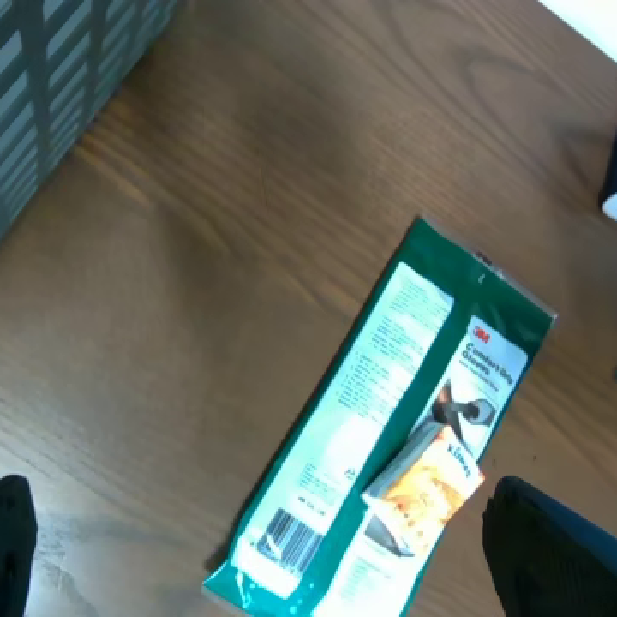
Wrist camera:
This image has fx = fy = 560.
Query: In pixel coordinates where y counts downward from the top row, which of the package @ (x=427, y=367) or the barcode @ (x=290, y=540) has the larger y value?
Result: the barcode
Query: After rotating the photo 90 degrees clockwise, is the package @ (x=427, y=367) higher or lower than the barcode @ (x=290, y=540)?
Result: lower
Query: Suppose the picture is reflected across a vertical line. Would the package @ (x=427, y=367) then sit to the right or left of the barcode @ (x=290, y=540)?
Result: left
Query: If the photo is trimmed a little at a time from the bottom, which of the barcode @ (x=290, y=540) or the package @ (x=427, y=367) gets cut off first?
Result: the barcode
